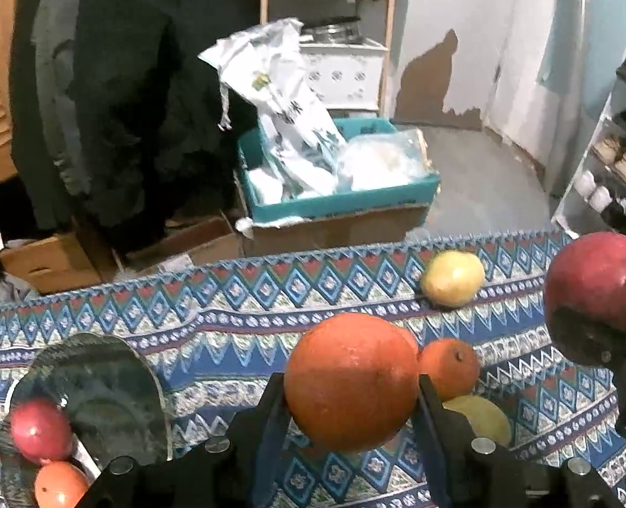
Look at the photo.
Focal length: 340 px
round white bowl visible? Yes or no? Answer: No.
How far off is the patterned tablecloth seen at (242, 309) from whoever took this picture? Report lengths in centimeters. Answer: 34.7
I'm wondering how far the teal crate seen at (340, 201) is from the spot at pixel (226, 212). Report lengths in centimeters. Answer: 39.9
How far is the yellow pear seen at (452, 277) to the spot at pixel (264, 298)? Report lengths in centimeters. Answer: 20.7
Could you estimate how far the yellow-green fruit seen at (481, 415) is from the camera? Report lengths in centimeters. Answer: 22.6
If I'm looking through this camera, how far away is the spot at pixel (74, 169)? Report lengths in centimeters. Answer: 49.0
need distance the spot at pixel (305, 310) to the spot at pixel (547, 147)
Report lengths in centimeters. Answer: 169.9
